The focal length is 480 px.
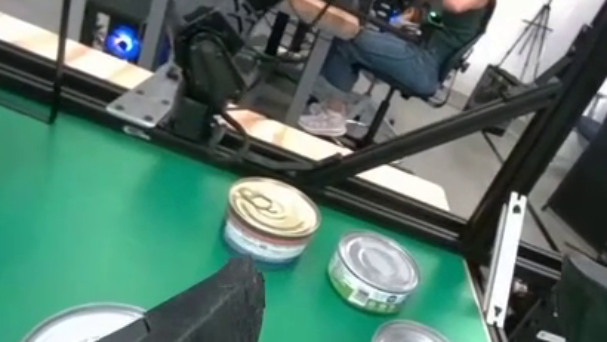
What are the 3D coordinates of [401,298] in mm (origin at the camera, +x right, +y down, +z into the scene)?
(89, 114, 419)

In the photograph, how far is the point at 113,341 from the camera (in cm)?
6.9

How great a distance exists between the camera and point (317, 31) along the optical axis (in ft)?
5.932

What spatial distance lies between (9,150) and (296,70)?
2.612 meters

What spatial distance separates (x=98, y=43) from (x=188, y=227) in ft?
5.813

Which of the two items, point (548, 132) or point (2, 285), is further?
point (548, 132)

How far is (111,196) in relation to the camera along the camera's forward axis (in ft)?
1.466

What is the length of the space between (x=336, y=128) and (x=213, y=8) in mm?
2045

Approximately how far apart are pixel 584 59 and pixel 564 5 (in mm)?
4469

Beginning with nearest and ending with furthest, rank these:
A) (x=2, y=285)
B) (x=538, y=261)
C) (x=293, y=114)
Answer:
(x=2, y=285) → (x=538, y=261) → (x=293, y=114)

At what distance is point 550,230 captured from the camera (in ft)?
9.439

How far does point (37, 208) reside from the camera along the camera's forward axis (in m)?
0.404

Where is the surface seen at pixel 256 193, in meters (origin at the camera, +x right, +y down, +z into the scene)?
(-0.041, 0.021, 0.449)

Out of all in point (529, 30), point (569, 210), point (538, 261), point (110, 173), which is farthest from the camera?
point (529, 30)

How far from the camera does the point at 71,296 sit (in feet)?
1.121

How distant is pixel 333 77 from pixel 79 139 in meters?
1.923

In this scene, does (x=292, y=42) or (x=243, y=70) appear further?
(x=292, y=42)

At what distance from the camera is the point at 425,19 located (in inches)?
78.03

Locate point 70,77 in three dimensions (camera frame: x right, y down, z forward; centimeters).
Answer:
(-25.3, -10.2, 56.8)

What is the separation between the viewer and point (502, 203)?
0.535 meters

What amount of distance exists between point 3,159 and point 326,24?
54.62 inches

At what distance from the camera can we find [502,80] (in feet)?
12.587

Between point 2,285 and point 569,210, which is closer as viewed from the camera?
point 2,285
